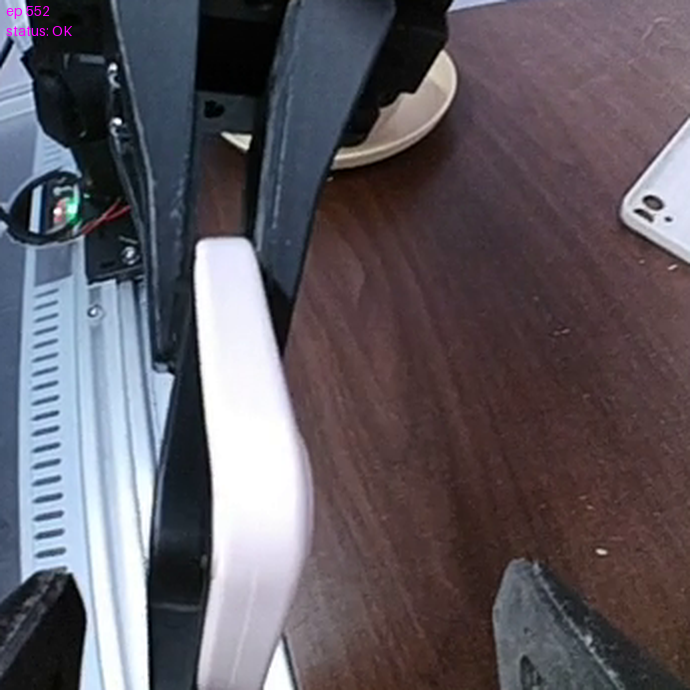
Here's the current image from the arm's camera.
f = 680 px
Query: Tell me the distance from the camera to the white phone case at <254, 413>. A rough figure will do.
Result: Looks like 3 inches.
